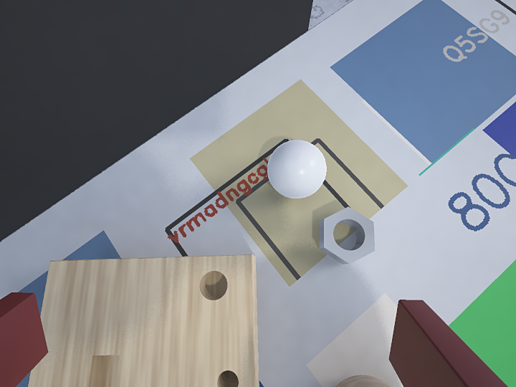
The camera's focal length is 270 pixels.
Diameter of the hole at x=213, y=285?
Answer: about 15 mm
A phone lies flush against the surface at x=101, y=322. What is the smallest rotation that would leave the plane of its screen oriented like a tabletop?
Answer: about 0 degrees
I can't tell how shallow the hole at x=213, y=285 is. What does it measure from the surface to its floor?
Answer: about 14 mm
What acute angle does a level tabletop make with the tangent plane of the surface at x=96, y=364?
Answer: about 90 degrees
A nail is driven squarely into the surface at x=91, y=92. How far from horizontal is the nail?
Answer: about 0 degrees
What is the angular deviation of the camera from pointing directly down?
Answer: about 16 degrees
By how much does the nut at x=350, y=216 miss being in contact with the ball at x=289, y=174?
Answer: about 18 mm
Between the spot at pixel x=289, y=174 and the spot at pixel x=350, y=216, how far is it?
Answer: about 51 mm
